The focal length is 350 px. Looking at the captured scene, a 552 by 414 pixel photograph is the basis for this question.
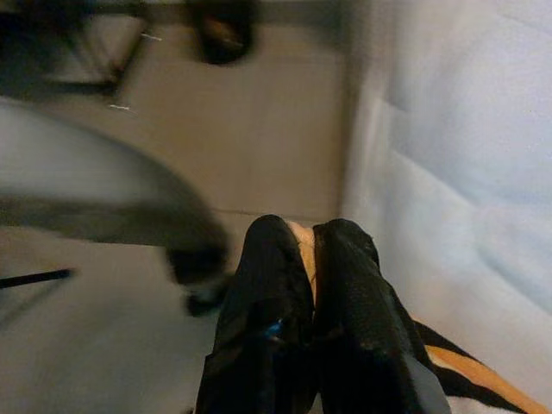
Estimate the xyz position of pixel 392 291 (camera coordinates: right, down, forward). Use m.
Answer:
(0.024, 0.018, 0.073)

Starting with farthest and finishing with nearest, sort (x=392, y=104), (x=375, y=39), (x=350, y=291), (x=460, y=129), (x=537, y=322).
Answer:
(x=375, y=39)
(x=392, y=104)
(x=460, y=129)
(x=537, y=322)
(x=350, y=291)

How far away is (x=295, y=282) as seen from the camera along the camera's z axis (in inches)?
2.69

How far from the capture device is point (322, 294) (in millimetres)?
72

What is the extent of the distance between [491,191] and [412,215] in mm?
42

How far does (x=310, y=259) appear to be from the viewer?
0.079m

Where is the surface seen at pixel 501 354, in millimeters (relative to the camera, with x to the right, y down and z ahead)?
(98, 66, 151)

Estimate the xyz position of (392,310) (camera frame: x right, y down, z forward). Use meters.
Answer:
(0.022, 0.020, 0.064)

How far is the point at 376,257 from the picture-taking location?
0.085 meters

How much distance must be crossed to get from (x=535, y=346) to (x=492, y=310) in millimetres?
20

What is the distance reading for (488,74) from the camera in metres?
0.218

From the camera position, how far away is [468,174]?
0.196m

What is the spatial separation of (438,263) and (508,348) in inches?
1.92

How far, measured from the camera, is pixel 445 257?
0.185 metres

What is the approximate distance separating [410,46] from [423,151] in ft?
0.329

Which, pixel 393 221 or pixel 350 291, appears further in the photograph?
pixel 393 221

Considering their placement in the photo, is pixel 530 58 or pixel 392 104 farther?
pixel 392 104

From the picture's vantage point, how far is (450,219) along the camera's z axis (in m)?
0.192

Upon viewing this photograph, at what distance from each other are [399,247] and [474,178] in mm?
57

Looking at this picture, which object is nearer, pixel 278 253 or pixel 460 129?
pixel 278 253

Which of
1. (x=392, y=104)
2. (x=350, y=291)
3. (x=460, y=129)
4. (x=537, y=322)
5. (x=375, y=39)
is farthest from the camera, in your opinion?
(x=375, y=39)

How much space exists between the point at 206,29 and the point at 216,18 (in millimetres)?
46

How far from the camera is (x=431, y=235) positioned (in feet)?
0.637
